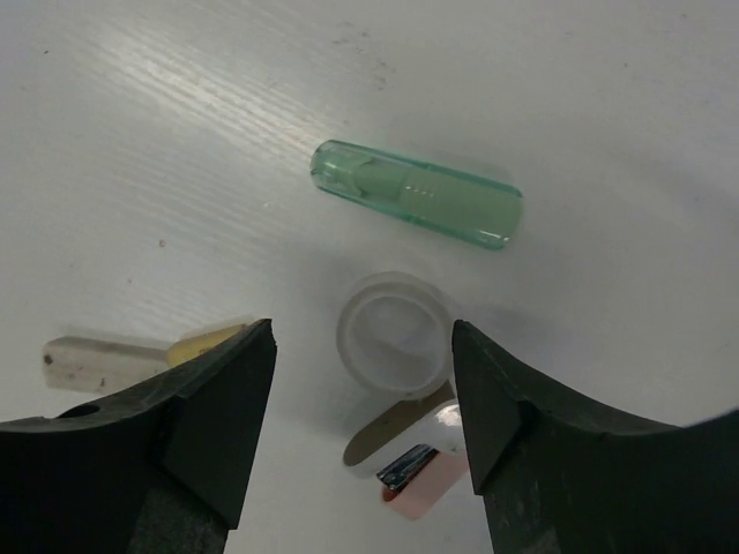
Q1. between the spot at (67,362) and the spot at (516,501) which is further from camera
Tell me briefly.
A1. The spot at (67,362).

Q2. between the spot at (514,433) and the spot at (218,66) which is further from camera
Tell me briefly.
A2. The spot at (218,66).

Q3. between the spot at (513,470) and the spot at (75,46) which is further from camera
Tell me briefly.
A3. The spot at (75,46).

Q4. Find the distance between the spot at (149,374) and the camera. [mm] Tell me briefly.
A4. Around 192 millimeters.

